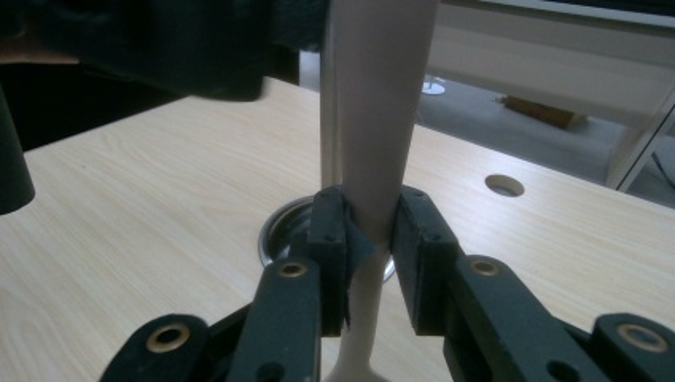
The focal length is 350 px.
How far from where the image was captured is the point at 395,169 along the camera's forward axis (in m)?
0.090

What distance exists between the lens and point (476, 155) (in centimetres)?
51.1

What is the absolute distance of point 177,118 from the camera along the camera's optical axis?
1.827 ft

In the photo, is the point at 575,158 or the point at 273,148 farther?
the point at 575,158

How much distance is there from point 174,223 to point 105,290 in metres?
0.091

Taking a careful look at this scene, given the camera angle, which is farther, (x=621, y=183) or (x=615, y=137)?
(x=615, y=137)

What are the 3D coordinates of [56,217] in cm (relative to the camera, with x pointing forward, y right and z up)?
(37.4, -30.5, -2.8)

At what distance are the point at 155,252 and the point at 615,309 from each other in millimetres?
438

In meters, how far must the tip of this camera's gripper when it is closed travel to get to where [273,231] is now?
0.260

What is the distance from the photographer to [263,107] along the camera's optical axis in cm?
60.1

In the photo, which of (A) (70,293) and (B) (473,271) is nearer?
(B) (473,271)

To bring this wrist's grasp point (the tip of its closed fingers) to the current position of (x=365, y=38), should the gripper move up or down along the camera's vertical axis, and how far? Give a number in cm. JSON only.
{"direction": "up", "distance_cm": 3.9}

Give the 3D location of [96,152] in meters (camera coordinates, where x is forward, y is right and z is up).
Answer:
(0.475, -0.332, 0.055)

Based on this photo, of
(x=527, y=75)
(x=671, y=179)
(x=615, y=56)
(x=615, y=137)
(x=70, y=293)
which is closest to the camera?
(x=70, y=293)

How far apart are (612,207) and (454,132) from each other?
1.781m

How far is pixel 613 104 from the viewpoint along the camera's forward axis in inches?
58.51

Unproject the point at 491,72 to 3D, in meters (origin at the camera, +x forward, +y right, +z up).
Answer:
(1.635, 0.737, 0.569)

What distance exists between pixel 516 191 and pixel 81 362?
0.481m

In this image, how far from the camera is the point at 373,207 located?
0.095 metres

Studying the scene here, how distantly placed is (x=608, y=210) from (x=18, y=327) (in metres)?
0.617

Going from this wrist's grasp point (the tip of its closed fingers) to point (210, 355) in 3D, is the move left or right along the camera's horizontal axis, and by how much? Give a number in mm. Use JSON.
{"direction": "left", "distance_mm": 30}

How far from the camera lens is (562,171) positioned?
1864 millimetres

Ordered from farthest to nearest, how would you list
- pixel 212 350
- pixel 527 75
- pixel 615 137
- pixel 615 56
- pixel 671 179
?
pixel 615 137, pixel 671 179, pixel 527 75, pixel 615 56, pixel 212 350

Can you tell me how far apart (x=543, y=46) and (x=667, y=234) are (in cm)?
137.7

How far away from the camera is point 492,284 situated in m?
0.066

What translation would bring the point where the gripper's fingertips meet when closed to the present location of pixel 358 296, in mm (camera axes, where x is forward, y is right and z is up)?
(6, -1, -28)

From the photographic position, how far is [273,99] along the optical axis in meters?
0.630
